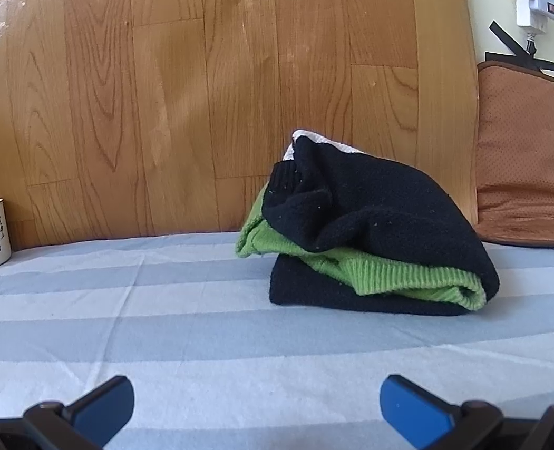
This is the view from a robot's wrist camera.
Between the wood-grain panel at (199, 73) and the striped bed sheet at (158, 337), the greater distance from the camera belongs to the wood-grain panel.
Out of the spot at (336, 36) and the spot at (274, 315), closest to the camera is the spot at (274, 315).
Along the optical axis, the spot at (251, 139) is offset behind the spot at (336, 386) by 11.0 inches.
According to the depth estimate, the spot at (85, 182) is 18.5 inches from the camera.
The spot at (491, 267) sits 10.2 inches from the camera.
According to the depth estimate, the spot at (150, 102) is 17.9 inches from the camera.
